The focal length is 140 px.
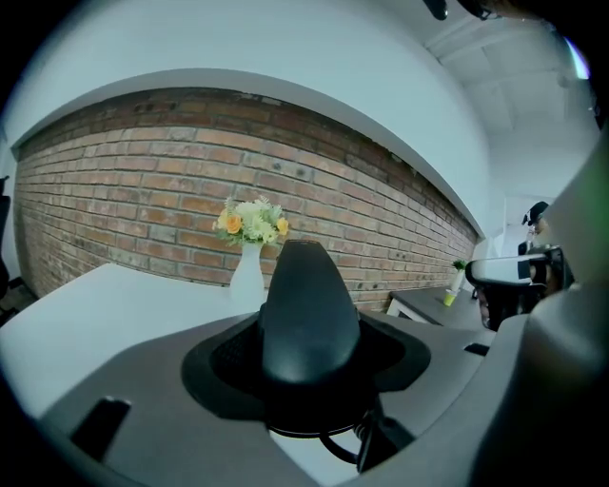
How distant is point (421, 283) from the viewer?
2.759ft

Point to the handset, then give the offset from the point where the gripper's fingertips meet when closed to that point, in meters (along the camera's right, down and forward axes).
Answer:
(305, 305), offset (-0.008, -0.014, -0.023)

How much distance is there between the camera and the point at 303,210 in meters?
0.495

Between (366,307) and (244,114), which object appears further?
(366,307)

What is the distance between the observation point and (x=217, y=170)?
38.5 cm

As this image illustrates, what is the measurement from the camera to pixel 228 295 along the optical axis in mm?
425

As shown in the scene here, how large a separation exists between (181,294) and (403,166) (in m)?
1.060

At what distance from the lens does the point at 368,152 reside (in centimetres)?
52.2

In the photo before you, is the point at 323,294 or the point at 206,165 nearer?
the point at 323,294

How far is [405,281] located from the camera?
76.2cm

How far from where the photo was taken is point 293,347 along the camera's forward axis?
0.067 metres

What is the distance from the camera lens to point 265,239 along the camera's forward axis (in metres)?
0.339

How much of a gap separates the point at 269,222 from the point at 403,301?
0.752 metres

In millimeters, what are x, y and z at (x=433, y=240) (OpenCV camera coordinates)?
(876, -21, 794)

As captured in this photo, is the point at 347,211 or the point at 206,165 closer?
the point at 206,165

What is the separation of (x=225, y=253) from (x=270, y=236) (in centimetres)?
21.1

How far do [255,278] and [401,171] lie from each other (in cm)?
78.9

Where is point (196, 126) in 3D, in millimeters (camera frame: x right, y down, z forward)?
(-357, -383, 326)
